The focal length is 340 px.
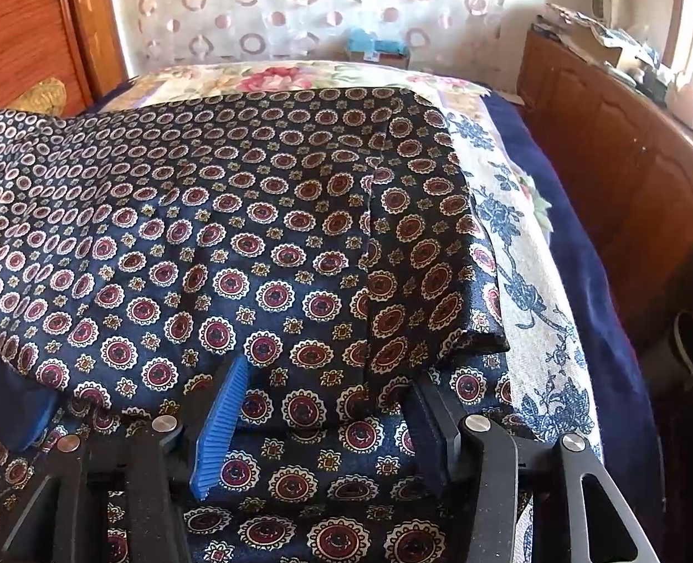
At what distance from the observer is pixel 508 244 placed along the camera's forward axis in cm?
17.1

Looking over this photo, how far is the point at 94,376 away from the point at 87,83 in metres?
1.40

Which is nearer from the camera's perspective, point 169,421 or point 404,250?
point 169,421

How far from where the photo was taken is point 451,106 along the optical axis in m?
0.92

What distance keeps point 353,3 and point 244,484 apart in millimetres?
2004

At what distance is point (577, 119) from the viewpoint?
3.652 ft

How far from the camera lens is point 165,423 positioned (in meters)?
0.07

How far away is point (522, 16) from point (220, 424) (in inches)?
85.84

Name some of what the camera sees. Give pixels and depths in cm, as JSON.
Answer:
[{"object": "cloth", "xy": [196, 248], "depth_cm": 14.4}]

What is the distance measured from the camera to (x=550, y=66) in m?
1.23

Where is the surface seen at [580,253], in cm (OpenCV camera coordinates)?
(45.3, -5.0, 54.5)

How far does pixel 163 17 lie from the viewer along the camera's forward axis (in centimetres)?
135.2

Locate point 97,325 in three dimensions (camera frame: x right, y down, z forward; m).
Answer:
(-0.106, 0.020, 0.117)

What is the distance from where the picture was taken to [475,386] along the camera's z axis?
118 mm

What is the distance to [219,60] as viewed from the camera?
1625 millimetres

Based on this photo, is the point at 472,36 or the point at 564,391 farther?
the point at 472,36

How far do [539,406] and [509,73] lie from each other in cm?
211.6
